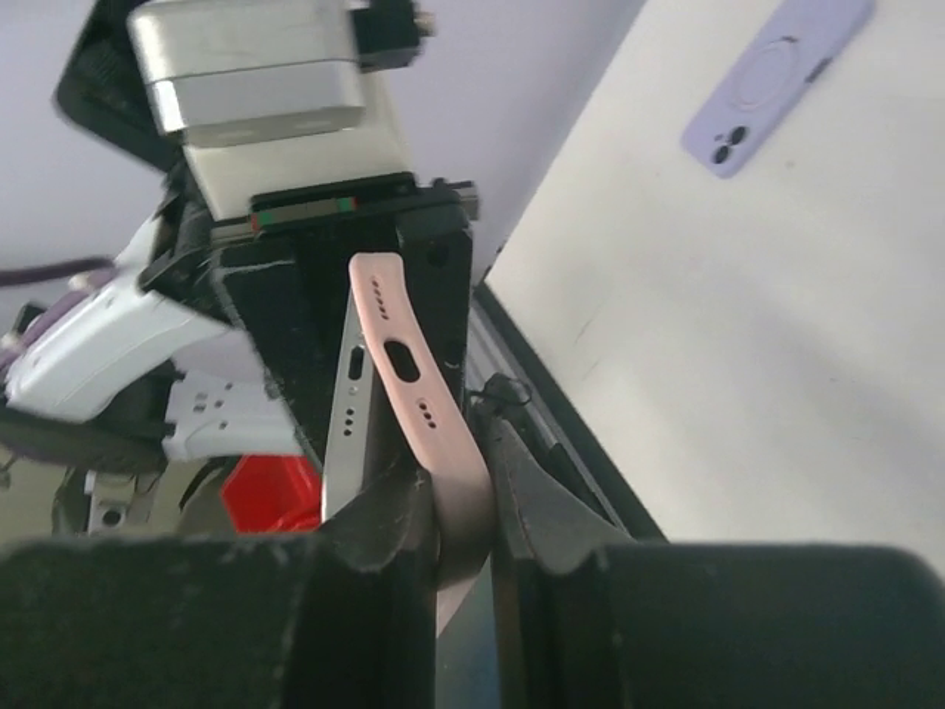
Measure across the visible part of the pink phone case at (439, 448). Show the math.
Physical size ~ 7.2 cm
Endpoints: (379, 254), (478, 571)
Apparent size = sqrt((478 - 379)**2 + (571 - 254)**2) = 332 px
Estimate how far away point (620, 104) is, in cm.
59.3
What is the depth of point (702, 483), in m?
0.426
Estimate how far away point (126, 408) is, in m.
0.427
